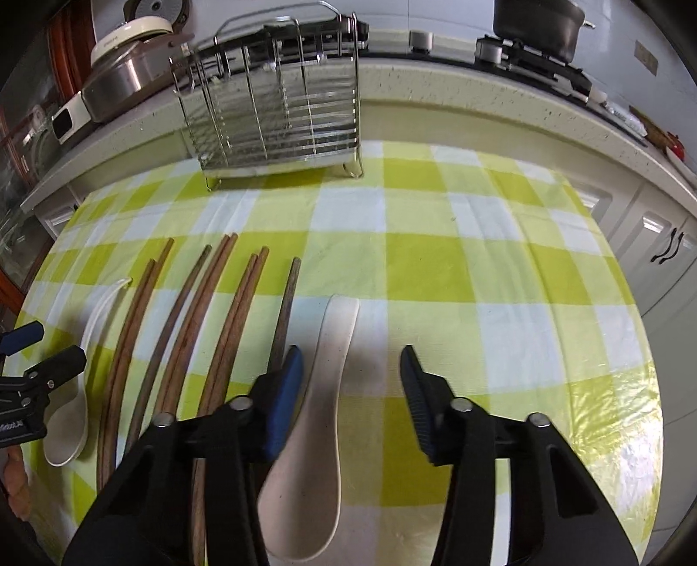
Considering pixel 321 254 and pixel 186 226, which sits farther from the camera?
pixel 186 226

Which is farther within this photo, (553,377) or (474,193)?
(474,193)

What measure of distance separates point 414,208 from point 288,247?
0.105 m

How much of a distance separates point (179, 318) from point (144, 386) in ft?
0.176

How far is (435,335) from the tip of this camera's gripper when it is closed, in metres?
0.050

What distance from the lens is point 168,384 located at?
12.8 centimetres

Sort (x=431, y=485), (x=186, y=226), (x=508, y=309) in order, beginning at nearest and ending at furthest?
(x=431, y=485), (x=508, y=309), (x=186, y=226)

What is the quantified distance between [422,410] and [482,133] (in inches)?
11.88

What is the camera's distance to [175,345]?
5.64 inches

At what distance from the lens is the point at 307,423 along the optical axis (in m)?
0.111

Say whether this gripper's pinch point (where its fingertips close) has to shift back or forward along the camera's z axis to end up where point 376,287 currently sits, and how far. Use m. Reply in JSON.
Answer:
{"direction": "forward", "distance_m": 0.036}

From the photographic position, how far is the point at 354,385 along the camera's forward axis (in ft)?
0.430

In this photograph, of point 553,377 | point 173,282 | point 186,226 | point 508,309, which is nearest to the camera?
point 553,377

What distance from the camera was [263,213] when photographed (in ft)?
0.693

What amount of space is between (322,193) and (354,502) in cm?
22.3

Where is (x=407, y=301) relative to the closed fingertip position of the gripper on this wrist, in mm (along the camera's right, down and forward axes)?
(33, -28, 29)

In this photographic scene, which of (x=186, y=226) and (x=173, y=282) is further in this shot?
(x=186, y=226)

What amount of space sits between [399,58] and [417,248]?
0.251m

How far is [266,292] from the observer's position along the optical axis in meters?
0.166

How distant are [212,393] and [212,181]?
0.229 m

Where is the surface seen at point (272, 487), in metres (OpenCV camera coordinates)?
(-0.034, 0.087, 0.089)

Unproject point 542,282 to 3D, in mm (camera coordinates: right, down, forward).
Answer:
(142, -4, 161)

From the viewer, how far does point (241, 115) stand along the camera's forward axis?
0.651ft

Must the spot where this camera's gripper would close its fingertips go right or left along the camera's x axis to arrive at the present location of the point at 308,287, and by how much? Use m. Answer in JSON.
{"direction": "left", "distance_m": 0.027}

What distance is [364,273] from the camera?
0.171 meters

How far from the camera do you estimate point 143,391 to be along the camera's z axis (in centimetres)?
12.5

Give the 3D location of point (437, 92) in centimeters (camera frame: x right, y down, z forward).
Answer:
(8.6, -19.3, 20.4)
